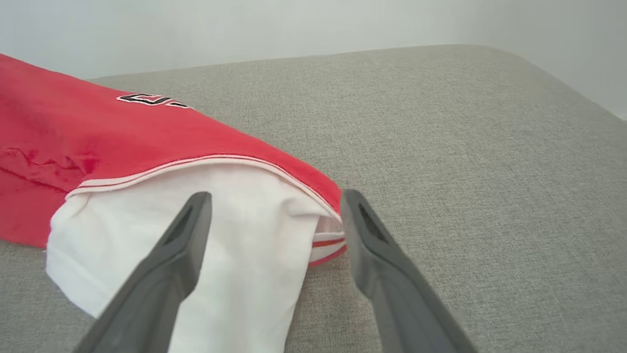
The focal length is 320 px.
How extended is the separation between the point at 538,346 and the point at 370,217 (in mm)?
126

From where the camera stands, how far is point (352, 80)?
0.351m

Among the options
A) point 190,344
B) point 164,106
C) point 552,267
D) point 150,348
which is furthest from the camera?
point 164,106

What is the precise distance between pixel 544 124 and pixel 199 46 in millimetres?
529

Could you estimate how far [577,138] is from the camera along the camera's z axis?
274mm

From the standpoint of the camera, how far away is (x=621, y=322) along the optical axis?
160 mm

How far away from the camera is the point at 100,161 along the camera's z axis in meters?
0.187

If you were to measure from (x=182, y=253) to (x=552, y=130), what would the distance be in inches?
12.37

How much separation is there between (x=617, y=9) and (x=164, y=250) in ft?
2.933

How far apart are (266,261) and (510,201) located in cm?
16.6

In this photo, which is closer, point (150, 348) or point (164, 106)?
point (150, 348)

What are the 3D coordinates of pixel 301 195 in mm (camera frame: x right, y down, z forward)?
(-6, 9, 153)

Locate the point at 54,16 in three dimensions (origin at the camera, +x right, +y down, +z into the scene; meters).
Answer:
(-0.435, -0.271, 0.505)

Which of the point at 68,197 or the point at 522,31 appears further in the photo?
the point at 522,31

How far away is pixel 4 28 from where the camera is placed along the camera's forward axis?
501 millimetres

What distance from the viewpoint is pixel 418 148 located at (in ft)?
0.835

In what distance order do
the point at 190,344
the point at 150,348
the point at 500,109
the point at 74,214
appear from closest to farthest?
1. the point at 150,348
2. the point at 190,344
3. the point at 74,214
4. the point at 500,109

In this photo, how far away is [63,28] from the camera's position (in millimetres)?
519

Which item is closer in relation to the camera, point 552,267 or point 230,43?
point 552,267

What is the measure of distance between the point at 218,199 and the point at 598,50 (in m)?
0.858

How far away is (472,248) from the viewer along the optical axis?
7.44 inches

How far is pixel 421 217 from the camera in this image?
0.671 feet

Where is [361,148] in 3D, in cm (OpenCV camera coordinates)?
(3.7, -2.2, 25.3)
